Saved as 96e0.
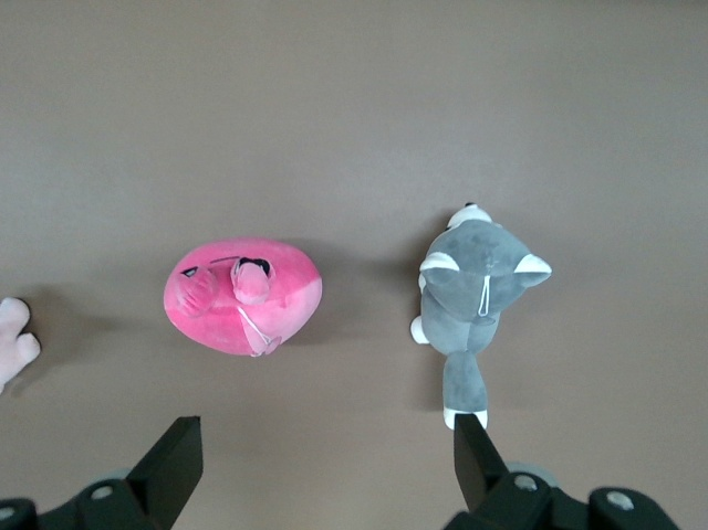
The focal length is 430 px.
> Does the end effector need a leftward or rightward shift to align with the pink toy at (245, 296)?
Left.
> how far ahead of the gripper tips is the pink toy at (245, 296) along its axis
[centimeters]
26.2cm.
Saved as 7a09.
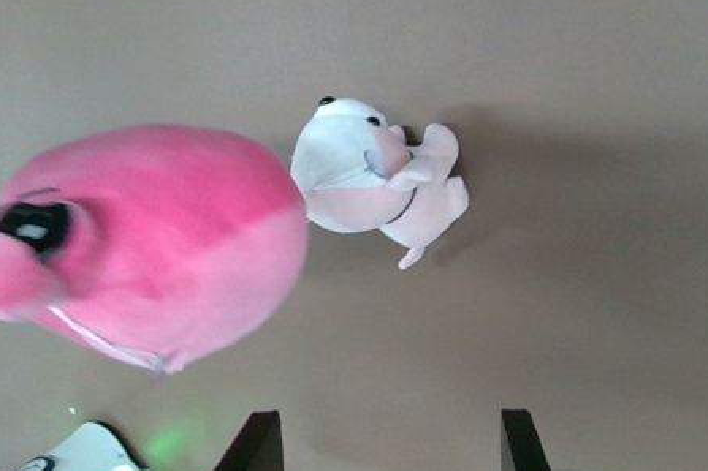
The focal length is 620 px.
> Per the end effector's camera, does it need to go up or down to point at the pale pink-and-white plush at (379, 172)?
Up.
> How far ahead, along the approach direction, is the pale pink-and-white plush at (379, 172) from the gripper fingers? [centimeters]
33.1cm.
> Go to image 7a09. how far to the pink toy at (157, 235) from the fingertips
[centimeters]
20.7cm.
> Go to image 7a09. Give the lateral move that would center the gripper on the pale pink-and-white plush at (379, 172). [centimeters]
2.6cm left.
